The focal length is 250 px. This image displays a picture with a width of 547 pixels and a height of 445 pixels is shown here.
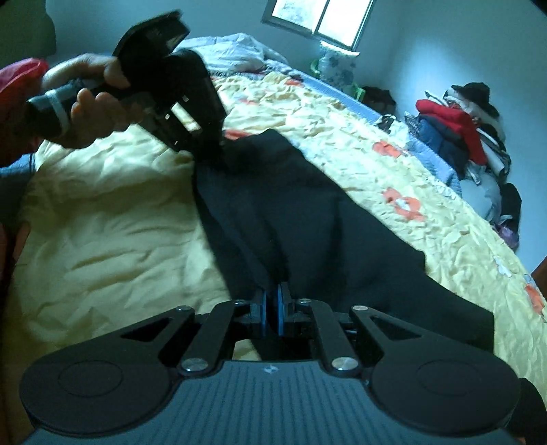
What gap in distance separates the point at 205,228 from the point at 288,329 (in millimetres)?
147

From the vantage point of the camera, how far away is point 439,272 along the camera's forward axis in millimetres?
290

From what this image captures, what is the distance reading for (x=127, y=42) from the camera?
0.155 meters

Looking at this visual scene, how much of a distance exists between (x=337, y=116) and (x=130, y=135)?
654 millimetres

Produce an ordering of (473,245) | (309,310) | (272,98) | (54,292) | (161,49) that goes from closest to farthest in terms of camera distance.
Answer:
(309,310), (54,292), (161,49), (473,245), (272,98)

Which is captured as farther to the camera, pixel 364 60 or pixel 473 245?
pixel 364 60

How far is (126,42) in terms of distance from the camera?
15.4cm

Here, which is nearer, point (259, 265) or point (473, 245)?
point (259, 265)

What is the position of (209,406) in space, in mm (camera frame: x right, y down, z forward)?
(-12, 35, 41)

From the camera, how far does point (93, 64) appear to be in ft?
0.502

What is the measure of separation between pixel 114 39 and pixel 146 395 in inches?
91.08

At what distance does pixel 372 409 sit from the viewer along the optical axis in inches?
1.55

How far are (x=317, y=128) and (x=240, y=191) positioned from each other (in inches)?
14.98

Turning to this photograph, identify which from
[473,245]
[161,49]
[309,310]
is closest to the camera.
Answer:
[309,310]

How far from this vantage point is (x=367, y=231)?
268 millimetres

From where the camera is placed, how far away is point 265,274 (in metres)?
0.174

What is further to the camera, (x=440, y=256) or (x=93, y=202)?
(x=440, y=256)

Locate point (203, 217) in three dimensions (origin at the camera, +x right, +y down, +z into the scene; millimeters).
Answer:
(-61, -11, 229)

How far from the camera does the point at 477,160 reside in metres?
1.448

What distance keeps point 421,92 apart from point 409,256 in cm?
285.5

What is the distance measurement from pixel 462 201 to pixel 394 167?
26.5cm

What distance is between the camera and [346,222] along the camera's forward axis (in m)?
0.274

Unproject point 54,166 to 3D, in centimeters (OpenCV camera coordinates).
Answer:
(-25.0, -7.3, 21.1)
